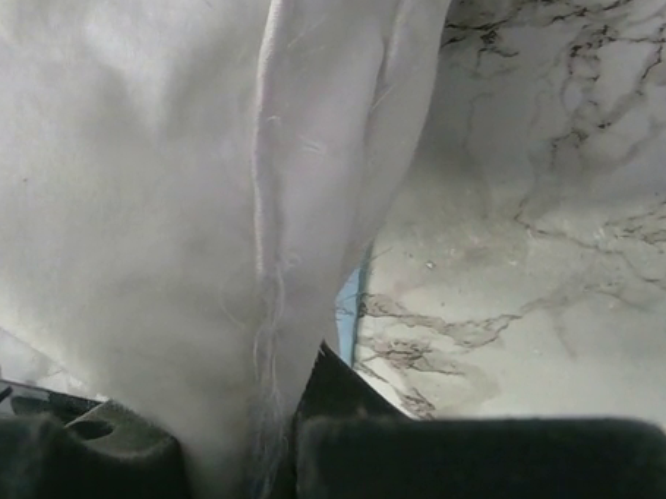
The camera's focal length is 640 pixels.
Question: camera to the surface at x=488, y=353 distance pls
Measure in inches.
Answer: 10.6in.

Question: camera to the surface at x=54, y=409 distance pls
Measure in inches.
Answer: 24.4in.

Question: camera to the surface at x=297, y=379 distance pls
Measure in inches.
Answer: 3.6in.

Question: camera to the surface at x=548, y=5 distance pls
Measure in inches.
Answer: 8.2in.

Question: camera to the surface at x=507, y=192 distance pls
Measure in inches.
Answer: 9.5in.

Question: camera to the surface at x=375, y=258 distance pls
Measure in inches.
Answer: 11.5in.

